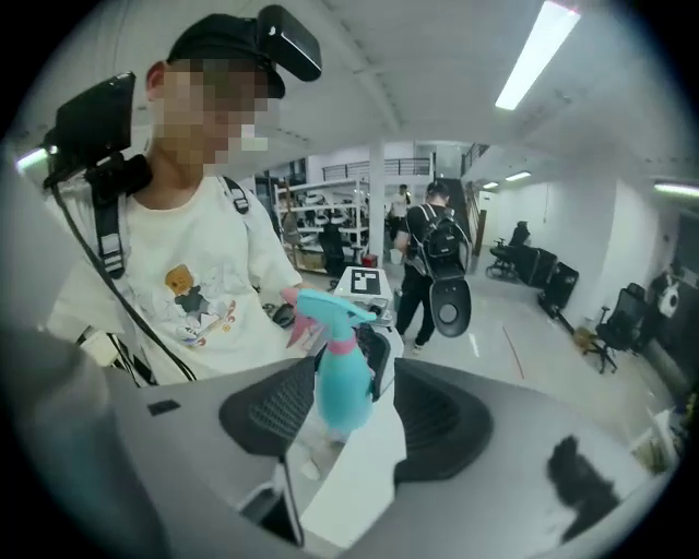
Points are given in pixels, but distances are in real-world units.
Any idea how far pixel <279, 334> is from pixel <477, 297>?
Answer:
~337.2 centimetres
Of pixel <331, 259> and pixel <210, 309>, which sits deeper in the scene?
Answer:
pixel <331, 259>
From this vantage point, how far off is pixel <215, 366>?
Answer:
~22.5 centimetres
